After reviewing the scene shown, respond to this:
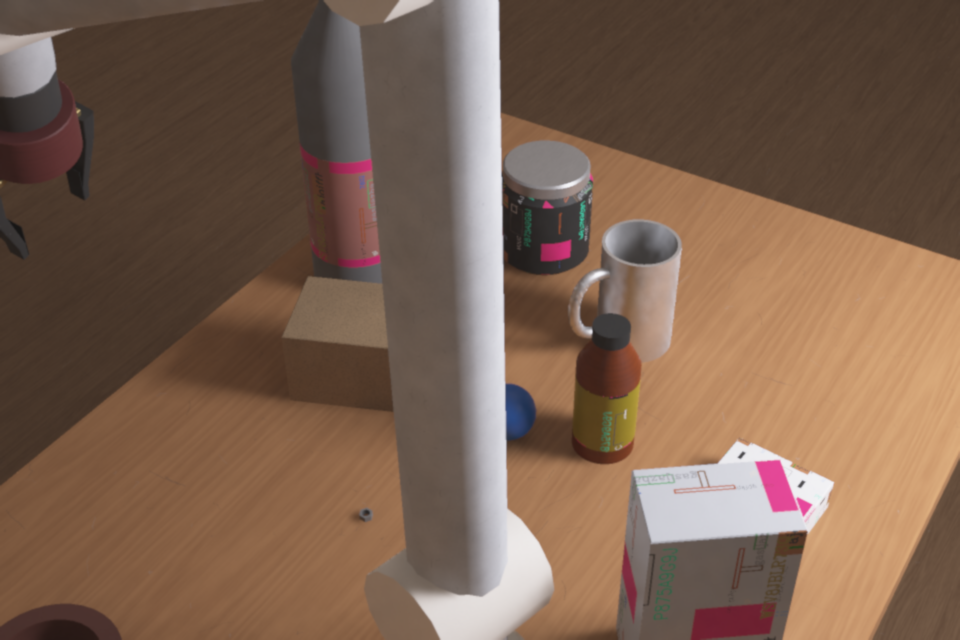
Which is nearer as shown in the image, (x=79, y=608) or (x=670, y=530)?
(x=670, y=530)

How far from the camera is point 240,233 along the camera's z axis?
253.2cm

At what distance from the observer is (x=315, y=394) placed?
112.8 centimetres

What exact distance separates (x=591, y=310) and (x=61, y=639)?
550mm

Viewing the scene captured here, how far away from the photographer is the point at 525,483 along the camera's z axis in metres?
1.063

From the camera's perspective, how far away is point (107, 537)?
1.021 m

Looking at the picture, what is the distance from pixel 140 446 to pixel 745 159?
1.878 meters

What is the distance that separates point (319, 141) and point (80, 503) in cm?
36.1

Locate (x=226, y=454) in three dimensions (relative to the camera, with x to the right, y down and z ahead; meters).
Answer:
(-0.210, 0.112, 1.089)

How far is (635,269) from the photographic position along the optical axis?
1107mm

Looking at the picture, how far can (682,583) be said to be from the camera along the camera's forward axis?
32.60 inches

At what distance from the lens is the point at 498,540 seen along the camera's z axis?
30.33 inches

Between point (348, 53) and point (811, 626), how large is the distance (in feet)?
1.905

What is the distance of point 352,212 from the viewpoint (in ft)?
3.861

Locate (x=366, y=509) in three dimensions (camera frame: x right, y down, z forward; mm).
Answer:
(-89, 149, 1035)

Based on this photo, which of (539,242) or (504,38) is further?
(504,38)

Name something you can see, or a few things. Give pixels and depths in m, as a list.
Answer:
- box (338, 345): 1.086 m
- bottle (606, 392): 1.026 m

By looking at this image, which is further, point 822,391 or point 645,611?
point 822,391
